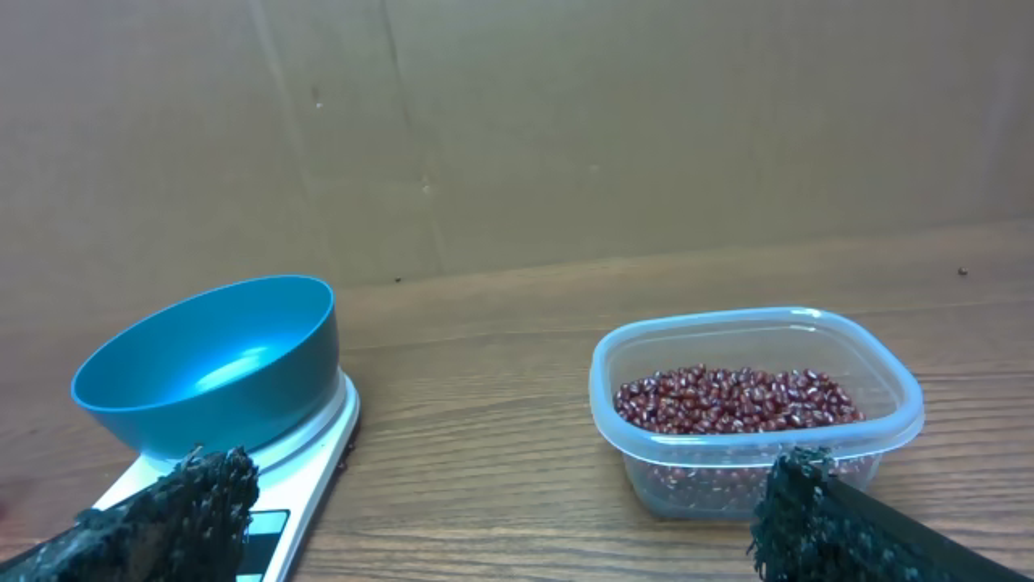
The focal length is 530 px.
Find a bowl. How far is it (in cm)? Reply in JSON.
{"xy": [698, 474], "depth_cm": 25.3}
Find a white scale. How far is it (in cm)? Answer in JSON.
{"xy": [296, 461], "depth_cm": 34.5}
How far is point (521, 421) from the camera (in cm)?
38.6
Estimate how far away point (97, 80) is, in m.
0.587
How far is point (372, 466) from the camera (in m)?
0.367
